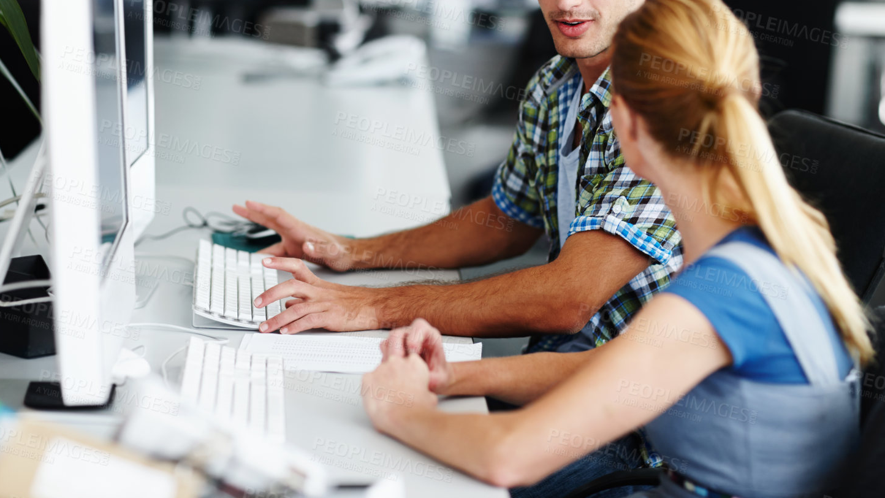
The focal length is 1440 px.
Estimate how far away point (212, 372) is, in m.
1.42
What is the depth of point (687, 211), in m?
1.40
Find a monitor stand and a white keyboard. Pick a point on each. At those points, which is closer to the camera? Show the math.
Monitor stand: at (319, 21), depth ≈ 321.9 cm
White keyboard: at (236, 386), depth ≈ 140.4 cm
Depths: 140.4 < 321.9
Closer: white keyboard
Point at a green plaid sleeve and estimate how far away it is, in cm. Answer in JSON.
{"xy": [523, 164], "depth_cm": 190.3}
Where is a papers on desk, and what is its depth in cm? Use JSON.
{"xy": [336, 351], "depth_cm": 152.6}
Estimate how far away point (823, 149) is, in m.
1.78
